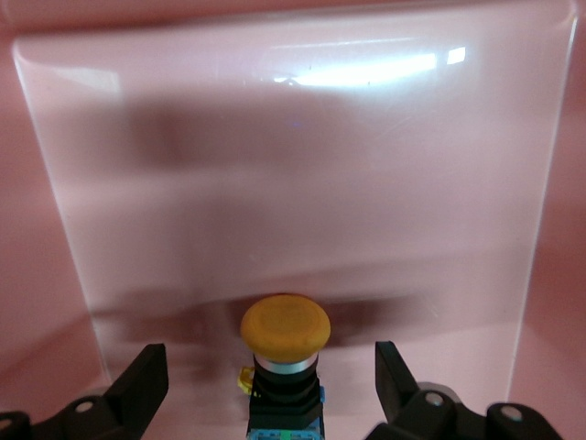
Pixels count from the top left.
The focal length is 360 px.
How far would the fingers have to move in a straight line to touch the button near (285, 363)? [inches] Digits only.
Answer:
0.6
